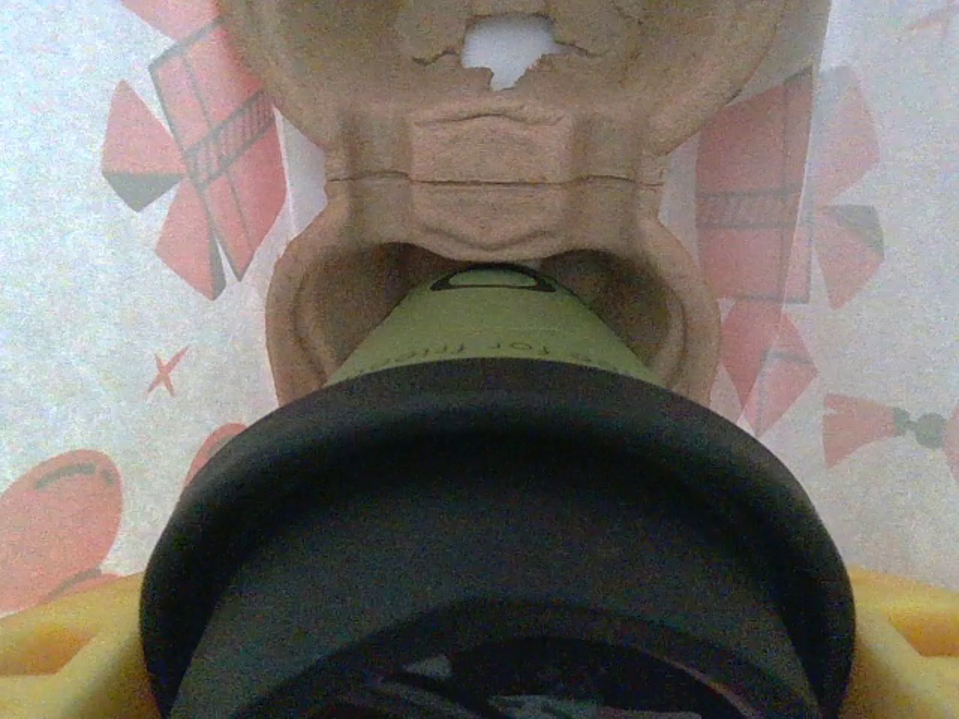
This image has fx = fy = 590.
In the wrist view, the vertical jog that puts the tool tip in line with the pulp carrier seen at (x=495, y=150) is 61mm up.
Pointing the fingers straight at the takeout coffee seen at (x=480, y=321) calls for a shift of 2mm to the left and 41mm up.
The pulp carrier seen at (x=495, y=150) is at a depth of 110mm.
